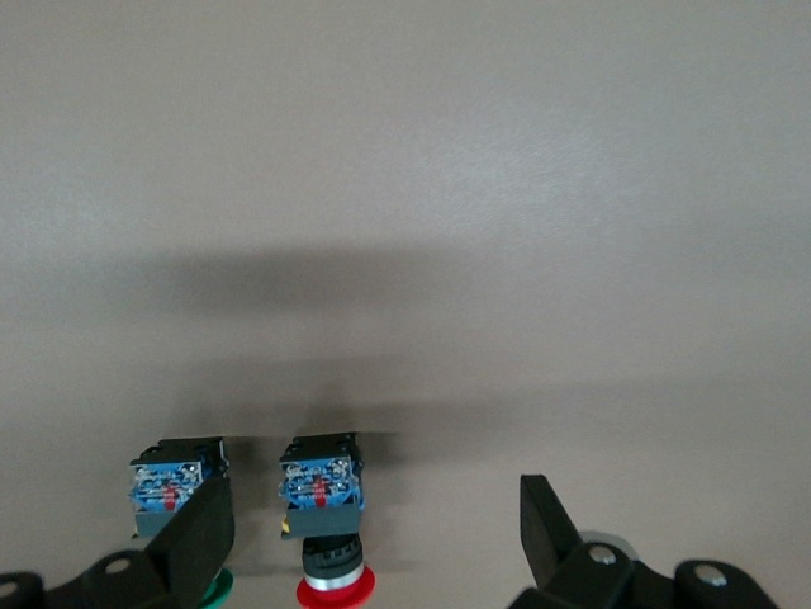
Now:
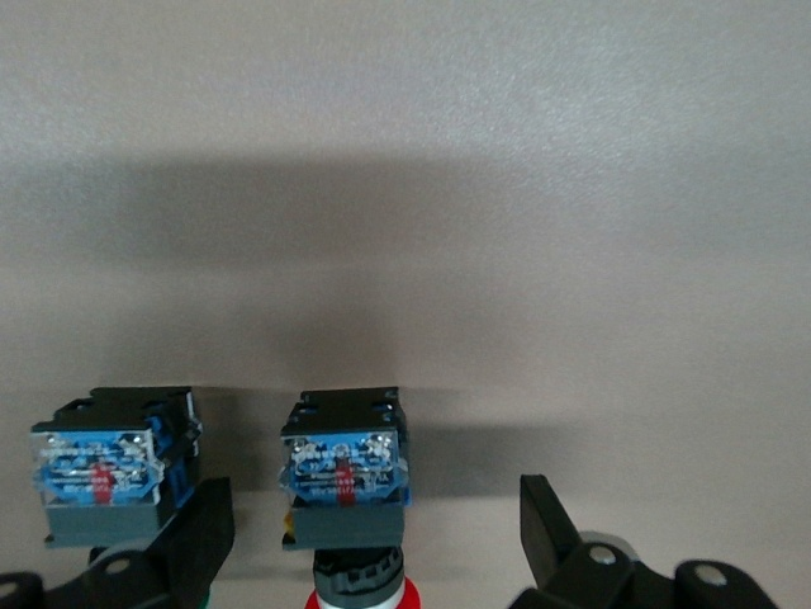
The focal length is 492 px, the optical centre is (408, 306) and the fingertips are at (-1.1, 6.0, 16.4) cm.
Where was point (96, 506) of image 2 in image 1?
[166, 512]
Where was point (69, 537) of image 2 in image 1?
[147, 534]
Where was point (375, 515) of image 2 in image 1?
[339, 513]
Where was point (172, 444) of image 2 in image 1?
[212, 473]
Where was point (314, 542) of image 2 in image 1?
[302, 532]
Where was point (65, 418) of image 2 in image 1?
[146, 457]
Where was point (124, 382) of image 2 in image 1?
[180, 435]
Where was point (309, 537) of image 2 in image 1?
[299, 529]
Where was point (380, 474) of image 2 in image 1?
[340, 485]
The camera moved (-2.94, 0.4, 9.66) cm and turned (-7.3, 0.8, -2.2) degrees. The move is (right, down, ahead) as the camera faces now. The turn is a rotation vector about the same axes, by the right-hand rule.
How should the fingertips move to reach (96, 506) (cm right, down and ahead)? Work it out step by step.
Match in image 1: (166, 512)
Lens distortion: small
Corrected for the turn = (166, 512) rotated by (7.3, -0.8, 2.2) degrees = (162, 434)
Disparity in y = 434 − 506 = -72 px
Pixels from centre = 434 − 306 = 128 px
Depth = (focal length × move down − pixels from centre × move ahead) ÷ disparity = (492 × 0.4 − 128 × 9.66) ÷ (-72) = (196.8 − 1236.48) ÷ (-72) = -1039.68 ÷ (-72) = 14.4 cm
Right of the camera = (x − centre x) × depth ÷ focal length = (96 − 408) × 14.4 ÷ 492 = -9.1 cm
Down from the camera = (y − centre y) × depth ÷ focal length = (506 − 306) × 14.4 ÷ 492 = 5.9 cm
From the fingertips = (right, down, depth) − fingertips = (-9.1, 5.9, 14.4) − (-1.1, 6.0, 16.4) = (-8.0, -0.1, -2.0) cm
Between the fingers? no
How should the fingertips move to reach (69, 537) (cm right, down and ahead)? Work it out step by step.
Match in image 1: (147, 534)
Lens distortion: small
Corrected for the turn = (147, 534) rotated by (7.3, -0.8, 2.2) degrees = (144, 453)
Disparity in y = 453 − 537 = -84 px
Pixels from centre = 453 − 306 = 147 px
Depth = (focal length × move down − pixels from centre × move ahead) ÷ disparity = (492 × 0.4 − 147 × 9.66) ÷ (-84) = (196.8 − 1420.02) ÷ (-84) = -1223.22 ÷ (-84) = 14.6 cm
Right of the camera = (x − centre x) × depth ÷ focal length = (69 − 408) × 14.6 ÷ 492 = -10.1 cm
Down from the camera = (y − centre y) × depth ÷ focal length = (537 − 306) × 14.6 ÷ 492 = 6.9 cm
From the fingertips = (right, down, depth) − fingertips = (-10.1, 6.9, 14.6) − (-1.1, 6.0, 16.4) = (-9.0, 0.9, -1.8) cm
Between the fingers? no
